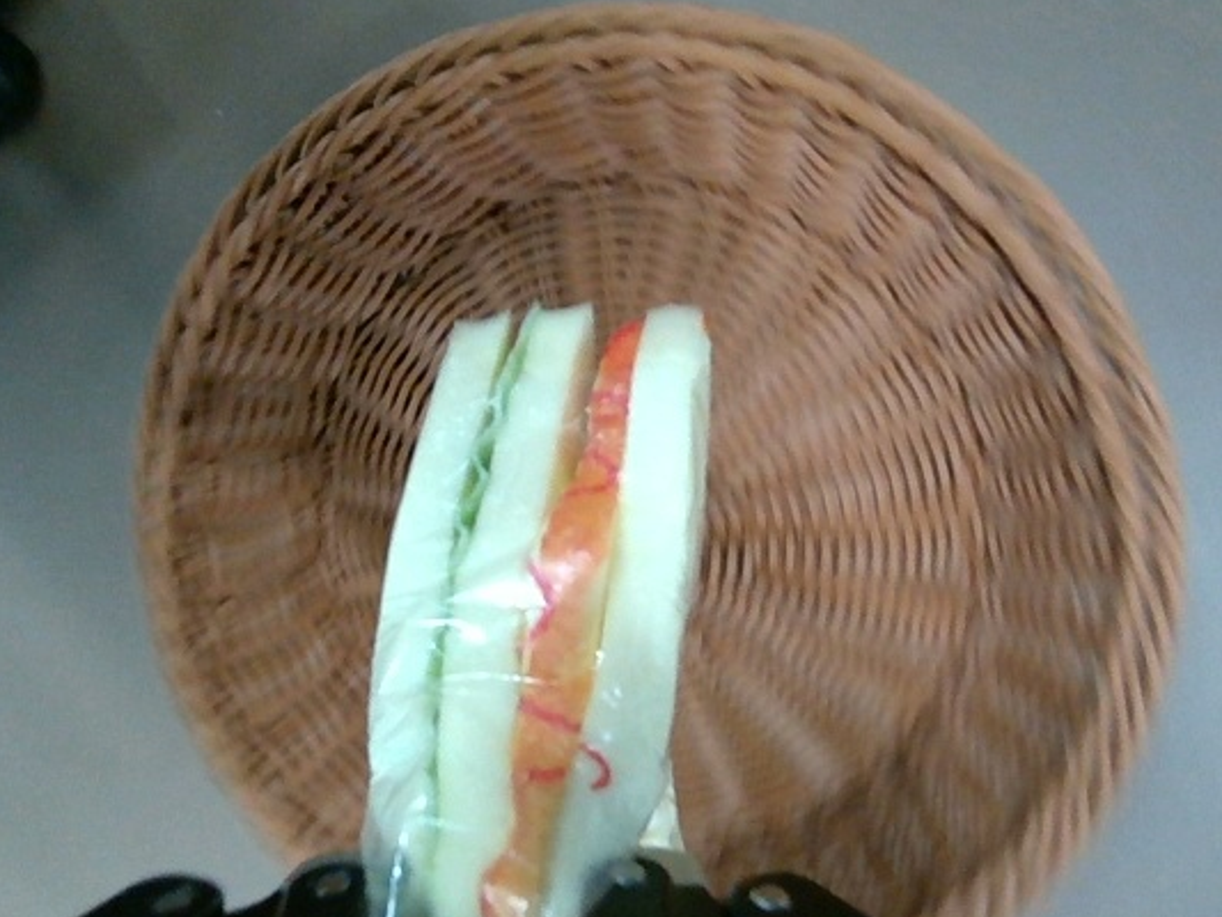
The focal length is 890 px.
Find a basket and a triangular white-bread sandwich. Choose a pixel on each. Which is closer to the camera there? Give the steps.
Basket: at (929, 649), depth ≈ 27.4 cm
Triangular white-bread sandwich: at (517, 753), depth ≈ 11.7 cm
Compare the depths: 11.7 < 27.4
Closer to the camera: triangular white-bread sandwich
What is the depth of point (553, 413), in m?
0.139
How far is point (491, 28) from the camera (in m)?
0.221
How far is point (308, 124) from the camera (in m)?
0.232
